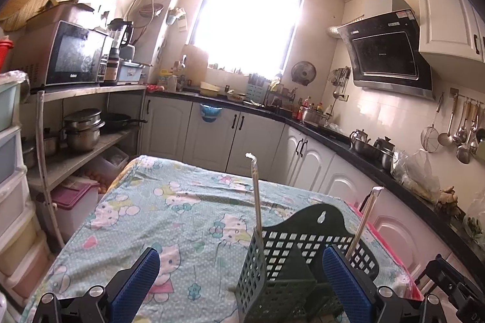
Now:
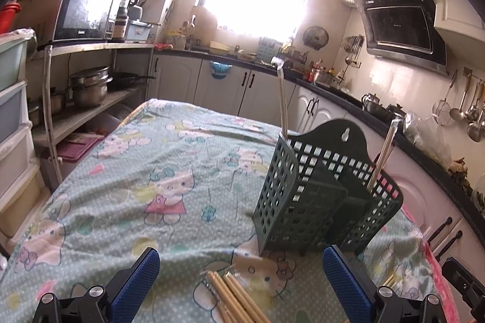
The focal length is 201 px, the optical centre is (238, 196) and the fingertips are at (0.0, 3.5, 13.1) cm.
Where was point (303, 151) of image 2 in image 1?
[278, 239]
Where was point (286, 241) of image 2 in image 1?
[265, 315]
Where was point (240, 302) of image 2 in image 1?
out of view
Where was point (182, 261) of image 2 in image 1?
out of view
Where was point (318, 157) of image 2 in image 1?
[294, 241]
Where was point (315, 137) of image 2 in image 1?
[290, 225]
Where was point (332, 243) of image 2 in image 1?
[309, 312]
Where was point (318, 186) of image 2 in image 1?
[287, 282]
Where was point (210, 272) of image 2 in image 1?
out of view
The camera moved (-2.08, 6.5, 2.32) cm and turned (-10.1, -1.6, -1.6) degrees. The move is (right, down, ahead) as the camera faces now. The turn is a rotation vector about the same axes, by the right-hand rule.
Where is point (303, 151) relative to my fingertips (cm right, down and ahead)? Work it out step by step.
Match in image 1: (278, 239)
Lens distortion: too large to triangulate
Depth by eye: about 22.9 cm
Right of the camera: about 7.8 cm
Down from the camera: about -5.3 cm
Offset = (right, down, depth) - fingertips = (7.8, -5.3, 22.9) - (0.0, 3.5, 13.1) = (7.8, -8.8, 9.8) cm
Between the fingers? no
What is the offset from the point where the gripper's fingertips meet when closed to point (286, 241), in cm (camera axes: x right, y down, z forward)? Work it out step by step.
Match in image 1: (265, 315)
Lens distortion: too large to triangulate
Depth by eye: about 22.6 cm
Right of the camera: about 5.6 cm
Down from the camera: about 5.3 cm
Offset = (right, down, depth) - fingertips = (5.6, 5.3, 22.6) - (0.0, 3.5, 13.1) = (5.6, 1.8, 9.5) cm
Between the fingers? no
